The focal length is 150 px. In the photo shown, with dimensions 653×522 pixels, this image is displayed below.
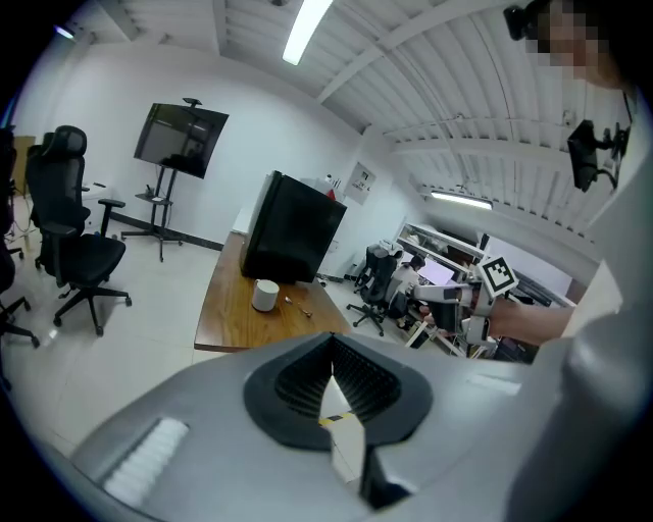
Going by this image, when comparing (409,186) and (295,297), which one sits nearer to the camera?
(295,297)

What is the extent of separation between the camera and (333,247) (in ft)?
8.938

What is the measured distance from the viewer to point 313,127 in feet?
6.178

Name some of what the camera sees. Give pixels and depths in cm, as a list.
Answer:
- container [264,295]: 49.6 cm

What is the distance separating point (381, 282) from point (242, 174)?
2.355 metres

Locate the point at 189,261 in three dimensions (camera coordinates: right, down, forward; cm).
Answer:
(-169.4, 2.1, 149.1)

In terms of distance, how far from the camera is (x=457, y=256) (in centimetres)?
392.5

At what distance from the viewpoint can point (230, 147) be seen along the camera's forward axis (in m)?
1.558

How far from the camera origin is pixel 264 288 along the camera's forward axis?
0.509 meters

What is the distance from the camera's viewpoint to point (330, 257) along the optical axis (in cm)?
278.3

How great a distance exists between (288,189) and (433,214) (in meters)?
4.453

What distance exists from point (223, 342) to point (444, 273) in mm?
2969

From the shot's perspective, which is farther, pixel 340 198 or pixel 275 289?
pixel 340 198

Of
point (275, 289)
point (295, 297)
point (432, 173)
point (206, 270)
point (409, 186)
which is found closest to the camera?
point (275, 289)

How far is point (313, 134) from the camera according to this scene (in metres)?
1.921

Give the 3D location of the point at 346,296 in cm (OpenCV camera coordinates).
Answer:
(30.9, 65.4, 270.7)

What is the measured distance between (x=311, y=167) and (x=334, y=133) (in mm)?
701

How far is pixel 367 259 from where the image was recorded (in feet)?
9.421
